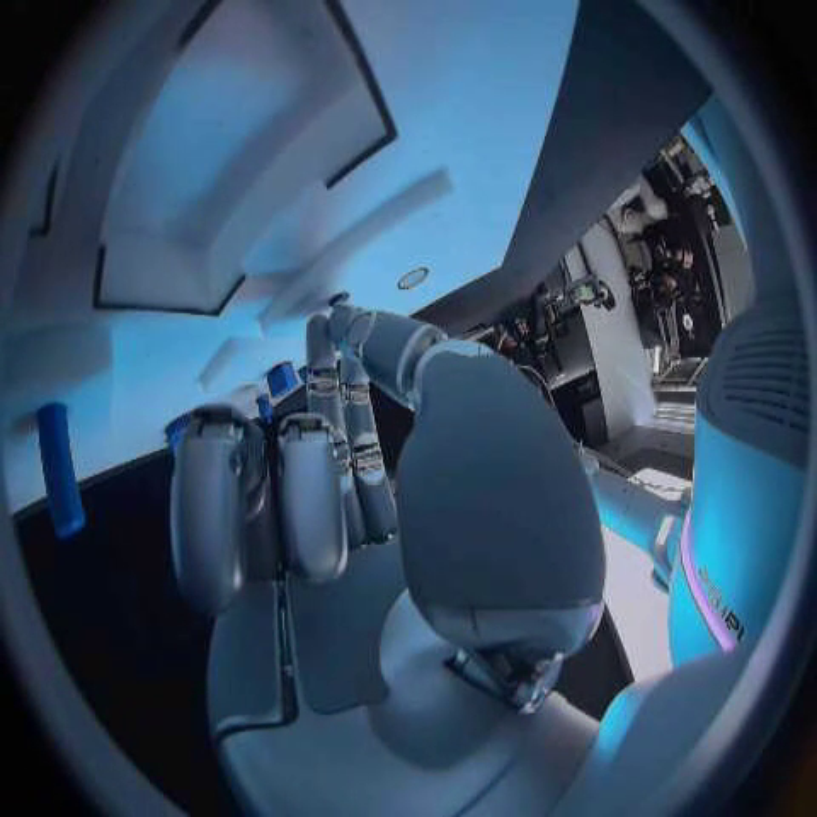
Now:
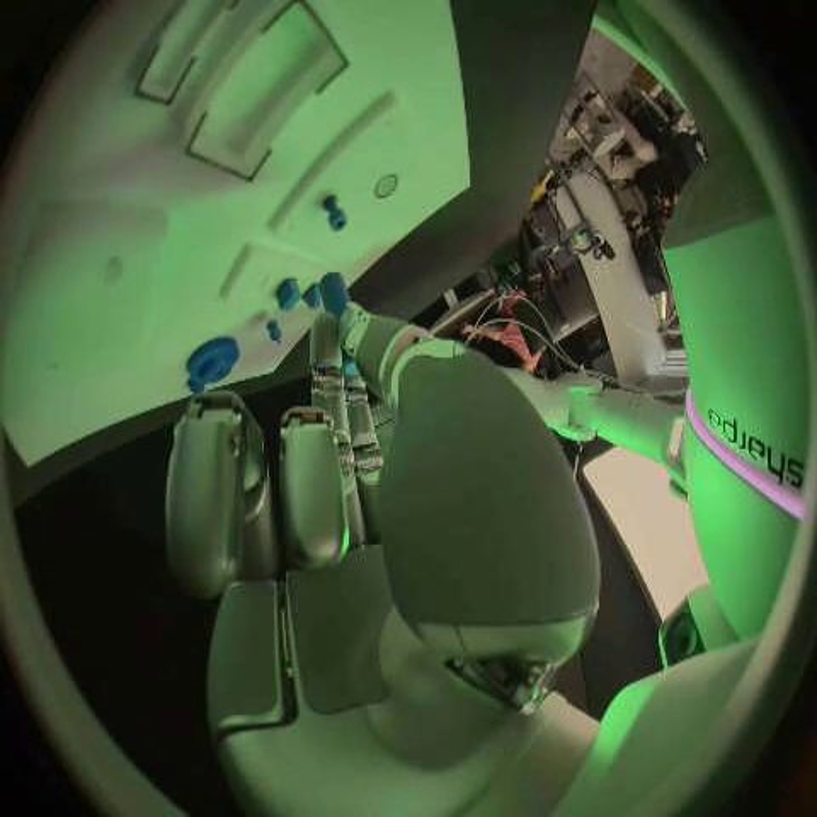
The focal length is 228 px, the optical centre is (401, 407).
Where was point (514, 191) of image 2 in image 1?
[541, 265]
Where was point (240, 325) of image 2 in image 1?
[226, 395]
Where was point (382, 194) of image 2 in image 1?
[405, 286]
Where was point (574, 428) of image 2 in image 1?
hidden
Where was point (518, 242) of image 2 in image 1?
[530, 301]
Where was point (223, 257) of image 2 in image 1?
[200, 354]
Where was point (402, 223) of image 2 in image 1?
[421, 301]
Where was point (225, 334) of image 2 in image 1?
[208, 403]
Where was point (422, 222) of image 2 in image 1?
[443, 296]
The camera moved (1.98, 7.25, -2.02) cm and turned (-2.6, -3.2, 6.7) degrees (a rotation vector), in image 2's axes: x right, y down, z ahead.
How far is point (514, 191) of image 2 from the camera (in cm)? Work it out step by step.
Match in image 1: (541, 265)
Lens distortion: too large to triangulate
Depth by eye ≈ 27.7 cm
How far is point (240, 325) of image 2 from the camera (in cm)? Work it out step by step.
Match in image 1: (226, 395)
Lens distortion: too large to triangulate
Depth by eye ≈ 20.7 cm
